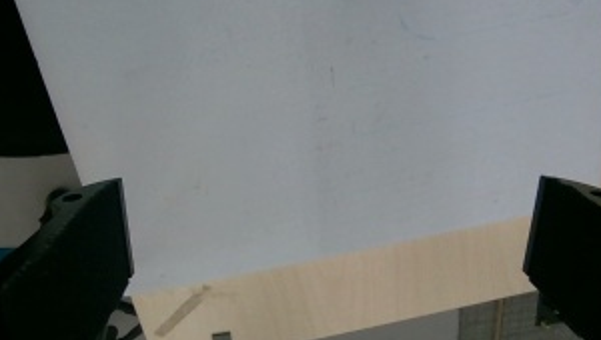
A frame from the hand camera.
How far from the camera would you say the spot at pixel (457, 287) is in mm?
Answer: 518 millimetres, roughly.
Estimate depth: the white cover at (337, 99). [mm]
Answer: 393 millimetres, roughly.
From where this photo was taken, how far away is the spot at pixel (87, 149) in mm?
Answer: Depth: 373 millimetres.
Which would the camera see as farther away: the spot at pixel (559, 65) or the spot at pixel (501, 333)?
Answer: The spot at pixel (501, 333), I'd say.
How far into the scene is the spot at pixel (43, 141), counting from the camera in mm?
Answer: Roughly 495 millimetres from the viewpoint.
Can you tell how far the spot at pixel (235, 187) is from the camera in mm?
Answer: 408 millimetres.
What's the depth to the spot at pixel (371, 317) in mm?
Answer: It's 514 millimetres away.
